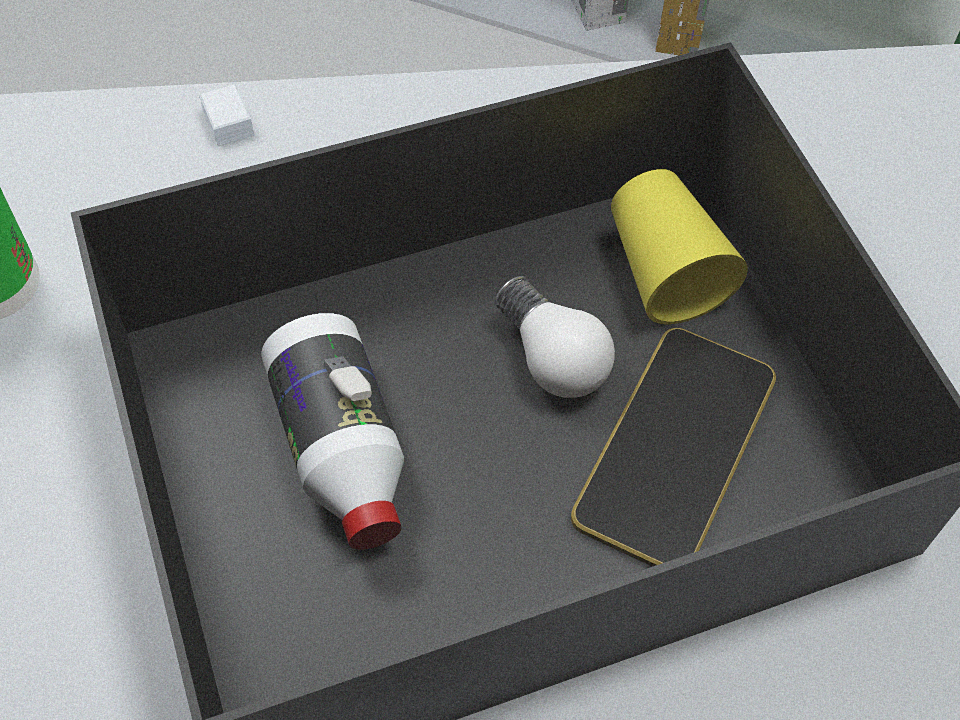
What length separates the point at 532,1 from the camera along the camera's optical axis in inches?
78.97

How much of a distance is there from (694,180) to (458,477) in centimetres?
27.7

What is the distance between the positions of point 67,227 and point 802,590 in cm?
51.8

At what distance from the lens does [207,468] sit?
2.413ft

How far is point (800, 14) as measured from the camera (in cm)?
201.6

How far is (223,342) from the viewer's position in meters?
0.782

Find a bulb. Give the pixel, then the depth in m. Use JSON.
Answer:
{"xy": [558, 340], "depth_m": 0.726}

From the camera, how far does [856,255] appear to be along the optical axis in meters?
0.683

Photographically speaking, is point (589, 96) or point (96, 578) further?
point (589, 96)

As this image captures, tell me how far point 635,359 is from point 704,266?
0.077m

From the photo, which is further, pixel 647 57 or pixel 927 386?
pixel 647 57

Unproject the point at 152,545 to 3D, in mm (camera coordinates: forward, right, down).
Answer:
(584, -152, 86)

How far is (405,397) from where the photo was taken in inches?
30.03

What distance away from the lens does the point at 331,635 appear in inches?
26.89

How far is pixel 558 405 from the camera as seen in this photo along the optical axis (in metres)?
0.761

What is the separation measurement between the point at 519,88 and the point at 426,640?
41.6cm

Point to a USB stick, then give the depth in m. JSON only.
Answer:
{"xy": [347, 379], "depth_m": 0.686}

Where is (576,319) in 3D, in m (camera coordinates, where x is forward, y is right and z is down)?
(0.733, 0.056, -0.024)

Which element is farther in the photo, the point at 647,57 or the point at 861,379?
the point at 647,57
